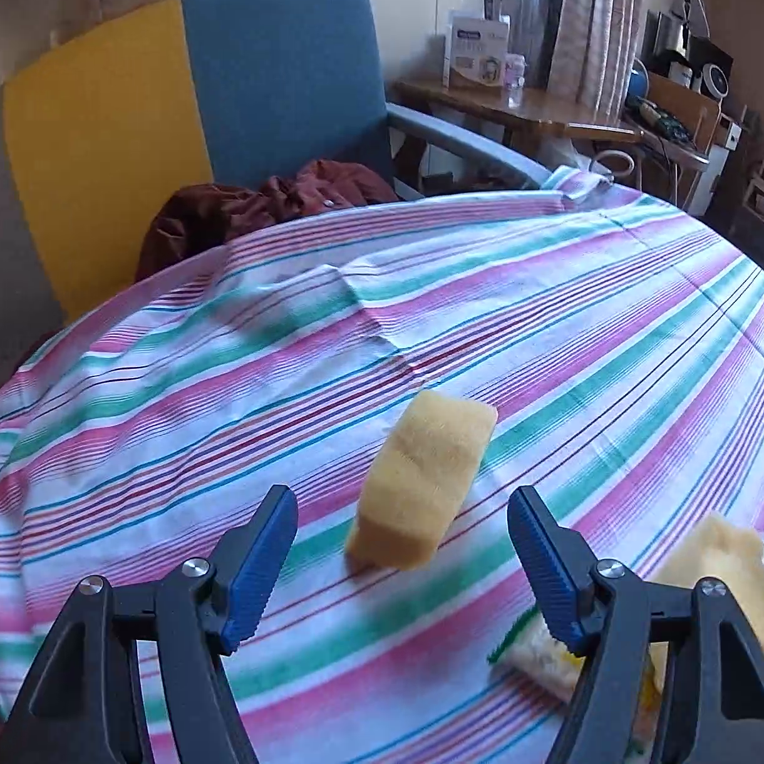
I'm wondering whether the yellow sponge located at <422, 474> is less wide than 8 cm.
yes
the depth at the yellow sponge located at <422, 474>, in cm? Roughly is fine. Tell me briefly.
About 13 cm from the camera.
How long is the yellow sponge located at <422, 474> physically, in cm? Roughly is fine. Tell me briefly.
About 7 cm, I think.
